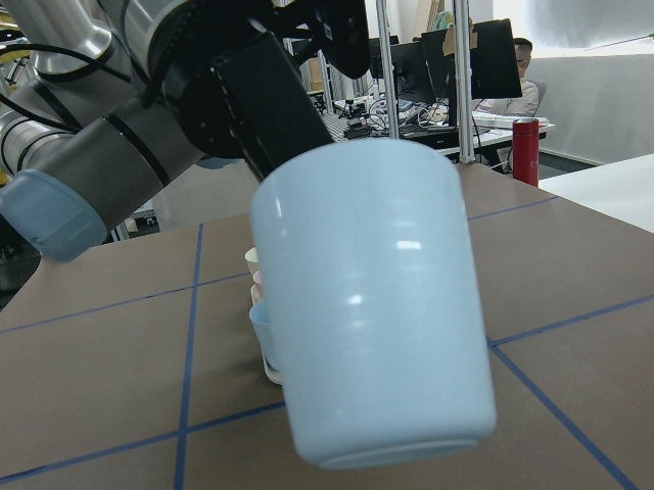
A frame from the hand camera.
<question>Q: distance between the surface at x=636, y=185 and the surface at x=130, y=139, in millimetres?</question>
<answer>1360</answer>
<question>What's the depth of the surface at x=524, y=462 in this frame, in millimetres?</question>
<answer>445</answer>
<question>I need the actual distance from the surface at x=259, y=28 to the surface at x=367, y=302, not the on-screen one. Use millimetres.</question>
<answer>226</answer>
<question>between the surface at x=259, y=28 and the surface at x=159, y=440 which is further from camera</question>
<answer>surface at x=159, y=440</answer>
<question>What's the z-distance of the surface at x=367, y=302 from the camera, in millimetres?</question>
<answer>152</answer>
